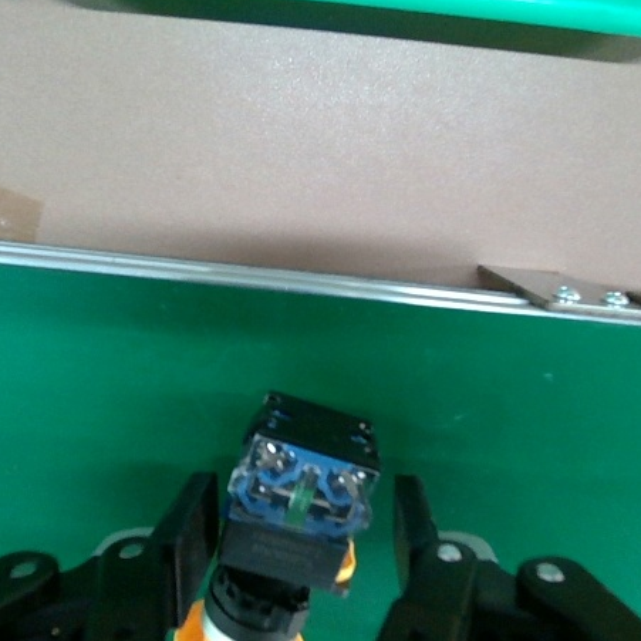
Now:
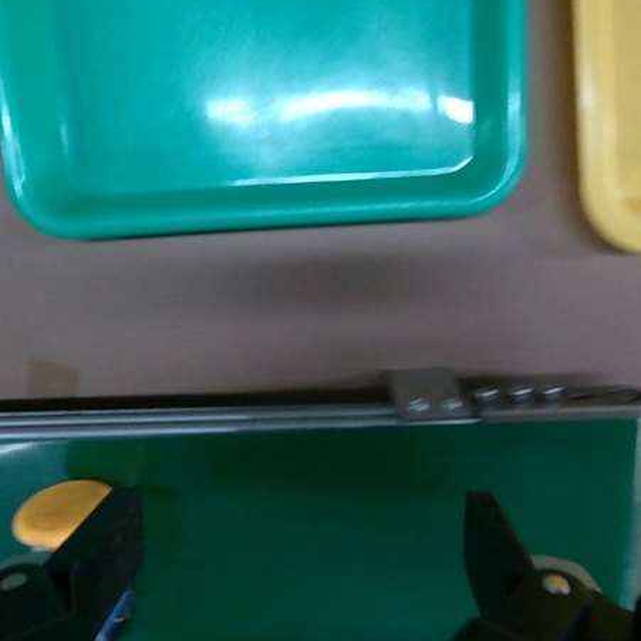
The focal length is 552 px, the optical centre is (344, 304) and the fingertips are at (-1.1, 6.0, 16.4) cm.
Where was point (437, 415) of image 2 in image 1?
[598, 310]
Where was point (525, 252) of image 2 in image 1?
out of view
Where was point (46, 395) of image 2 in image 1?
out of view
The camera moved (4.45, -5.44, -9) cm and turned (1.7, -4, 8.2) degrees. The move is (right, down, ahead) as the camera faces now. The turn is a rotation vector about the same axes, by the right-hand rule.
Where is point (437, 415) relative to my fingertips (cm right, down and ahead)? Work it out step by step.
Match in image 1: (598, 310)
Lens distortion: small
Corrected for the turn = (598, 310) rotated by (-1.7, 4, -8.2) degrees = (646, 286)
Parallax in x = 646 − 437 = 209 px
Pixels from centre = 646 − 344 = 302 px
Depth = (focal length × move right − pixels from centre × move ahead) / parallax = (552 × 4.45 − 302 × (-9)) / 209 = (2456.4 − (-2718)) / 209 = 5174.4 / 209 = 24.8 cm
Right of the camera = (x − centre x) × depth / focal length = (437 − 344) × 24.8 / 552 = 4.2 cm
Down from the camera = (y − centre y) × depth / focal length = (415 − 304) × 24.8 / 552 = 5.0 cm
Offset = (right, down, depth) − fingertips = (4.2, 5.0, 24.8) − (-1.1, 6.0, 16.4) = (5.3, -1.0, 8.4) cm
Between the fingers? no
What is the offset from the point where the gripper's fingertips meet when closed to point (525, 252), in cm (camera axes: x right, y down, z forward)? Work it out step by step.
Match in image 1: out of view, so can't triangulate
Depth by eye ≈ 29.1 cm
Right of the camera = (x − centre x) × depth / focal length = (525 − 344) × 29.1 / 552 = 9.5 cm
Down from the camera = (y − centre y) × depth / focal length = (252 − 304) × 29.1 / 552 = -2.7 cm
Offset = (right, down, depth) − fingertips = (9.5, -2.7, 29.1) − (-1.1, 6.0, 16.4) = (10.6, -8.7, 12.7) cm
Between the fingers? no
